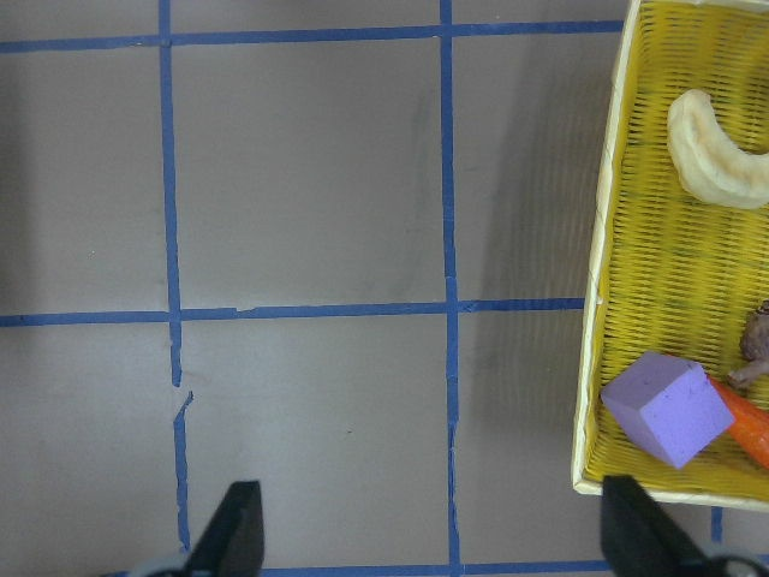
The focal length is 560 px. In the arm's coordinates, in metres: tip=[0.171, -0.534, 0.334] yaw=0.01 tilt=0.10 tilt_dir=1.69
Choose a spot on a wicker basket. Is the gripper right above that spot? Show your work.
Wicker basket: at (679, 263)
Going straight down, the gripper lands at: (407, 356)
Gap right in the picture ≈ 0.239 m
Gap up in the picture ≈ 0.078 m
Picture right, in the arm's axes = (cos(yaw), sin(yaw)) = (cos(0.01), sin(0.01)) = (1.000, 0.010)
Picture up, in the arm's axes = (-sin(yaw), cos(yaw)) = (-0.010, 1.000)
Move = gap right × picture right + gap up × picture up = 0.239 × (1.000, 0.010) + 0.078 × (-0.010, 1.000) = (0.238, 0.080) m
Goal = tip + move = (0.171, -0.534) + (0.238, 0.080) = (0.409, -0.454) m
Length of the move = √(0.238² + 0.080²) = 0.251 m
Lined up (within 0.02 m)? 0.251 ≥ 0.02, so no
